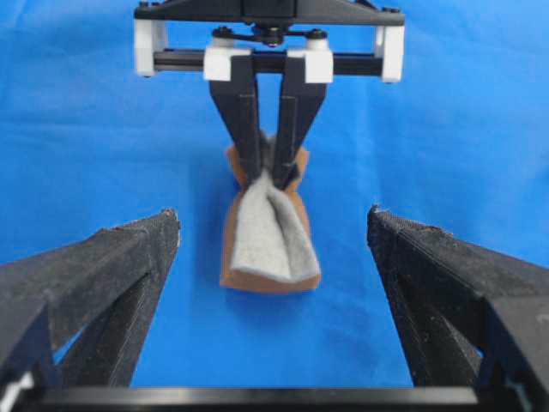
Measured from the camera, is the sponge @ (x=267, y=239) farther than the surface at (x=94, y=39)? no
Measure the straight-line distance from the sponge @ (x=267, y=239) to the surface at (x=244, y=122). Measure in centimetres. Roughly 6.4 centimetres.
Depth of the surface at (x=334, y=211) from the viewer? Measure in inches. That's 14.1 inches.
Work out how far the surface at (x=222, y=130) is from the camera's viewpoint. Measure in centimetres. Around 38.9 centimetres.
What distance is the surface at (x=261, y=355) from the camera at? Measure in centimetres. 31.5 centimetres.
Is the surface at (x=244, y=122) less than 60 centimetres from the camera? yes
